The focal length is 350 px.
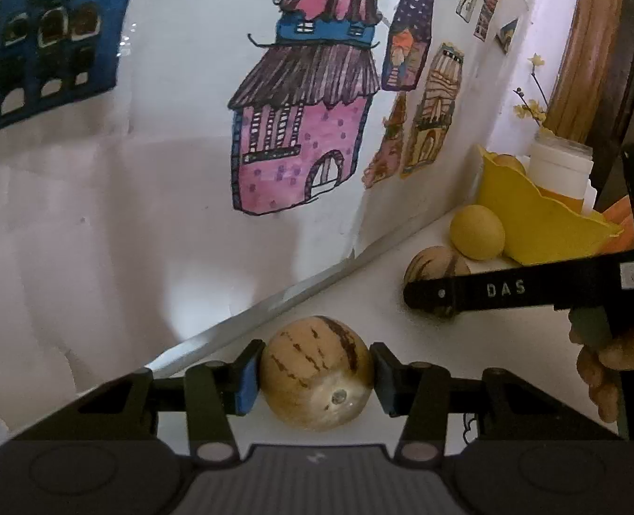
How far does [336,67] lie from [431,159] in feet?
0.537

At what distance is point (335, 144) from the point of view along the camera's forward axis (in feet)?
0.493

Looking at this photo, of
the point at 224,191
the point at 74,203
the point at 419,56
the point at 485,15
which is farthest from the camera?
the point at 485,15

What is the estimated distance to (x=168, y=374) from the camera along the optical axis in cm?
14.5

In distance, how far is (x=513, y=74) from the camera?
1.234 ft

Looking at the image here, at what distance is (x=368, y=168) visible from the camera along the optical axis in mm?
179

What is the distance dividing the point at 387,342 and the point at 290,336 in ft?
0.309

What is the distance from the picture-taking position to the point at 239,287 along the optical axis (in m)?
0.139

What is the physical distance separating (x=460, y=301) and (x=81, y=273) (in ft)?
0.567

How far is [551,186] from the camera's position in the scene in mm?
321

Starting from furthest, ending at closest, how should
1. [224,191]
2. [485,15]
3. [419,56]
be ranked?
[485,15] > [419,56] > [224,191]

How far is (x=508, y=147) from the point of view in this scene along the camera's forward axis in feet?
1.430

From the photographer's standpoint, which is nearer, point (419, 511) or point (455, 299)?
point (419, 511)

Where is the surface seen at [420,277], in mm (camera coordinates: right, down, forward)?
(71, 14, 233)

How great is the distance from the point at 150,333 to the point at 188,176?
51 millimetres

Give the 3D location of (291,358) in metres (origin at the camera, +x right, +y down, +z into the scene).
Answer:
(-0.010, 0.037, 0.125)

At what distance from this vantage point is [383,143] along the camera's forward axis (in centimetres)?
18.1

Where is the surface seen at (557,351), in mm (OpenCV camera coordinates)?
(210, 81, 243)

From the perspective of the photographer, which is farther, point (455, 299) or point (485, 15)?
point (485, 15)

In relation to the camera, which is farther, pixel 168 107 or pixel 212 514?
pixel 168 107

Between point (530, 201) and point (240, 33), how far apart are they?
0.328m

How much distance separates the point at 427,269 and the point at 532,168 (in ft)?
0.769

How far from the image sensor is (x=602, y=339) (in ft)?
0.397
